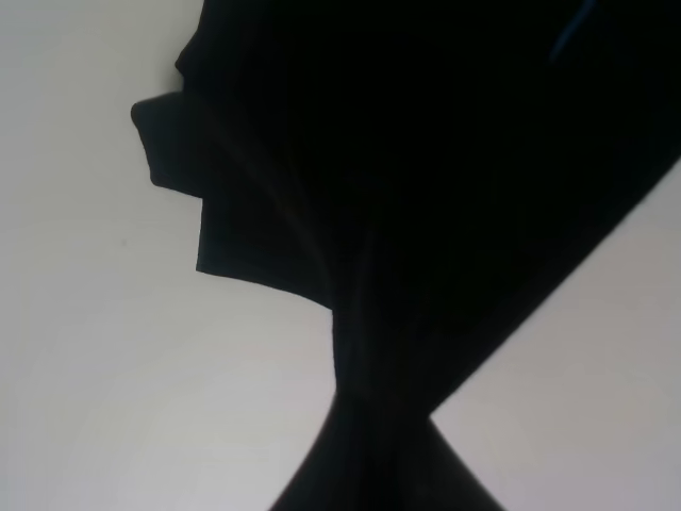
Along the camera's viewing axis, the spot at pixel <183, 417> is 14.7 in out.
Along the camera's viewing axis, the spot at pixel <120, 40> is 13.0 in out.
Along the camera's viewing axis, the spot at pixel <175, 109> is 12.6 in out.
Along the camera's viewing axis, the spot at pixel <533, 448> is 12.6 in out.
Along the camera's viewing axis, the spot at pixel <71, 132> is 13.8 in out.
